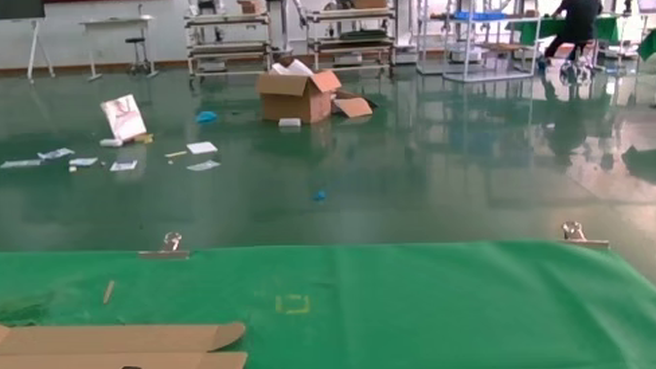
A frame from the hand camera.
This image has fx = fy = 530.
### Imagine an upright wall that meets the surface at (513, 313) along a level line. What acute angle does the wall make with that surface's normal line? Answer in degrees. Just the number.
0

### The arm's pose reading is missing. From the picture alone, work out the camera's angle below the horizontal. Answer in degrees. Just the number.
19

